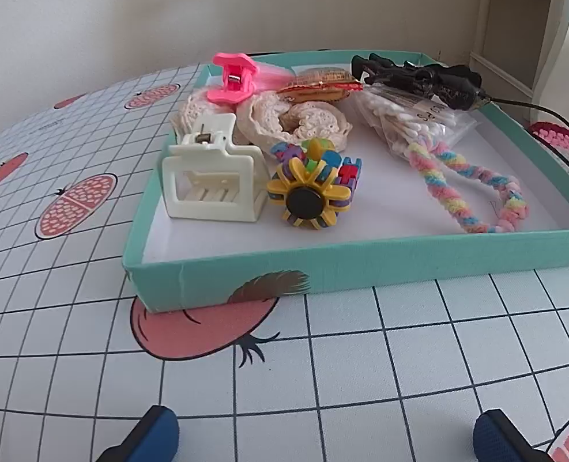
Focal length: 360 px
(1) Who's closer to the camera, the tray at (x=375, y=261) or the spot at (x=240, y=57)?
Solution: tray at (x=375, y=261)
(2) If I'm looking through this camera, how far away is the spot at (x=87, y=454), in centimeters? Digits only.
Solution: 9.8
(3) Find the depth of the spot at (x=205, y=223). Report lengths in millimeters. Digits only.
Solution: 187
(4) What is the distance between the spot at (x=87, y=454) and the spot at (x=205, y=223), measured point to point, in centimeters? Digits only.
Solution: 12.6
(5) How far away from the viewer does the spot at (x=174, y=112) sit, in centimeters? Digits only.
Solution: 33.4
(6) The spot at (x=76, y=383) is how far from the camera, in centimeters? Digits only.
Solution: 12.2
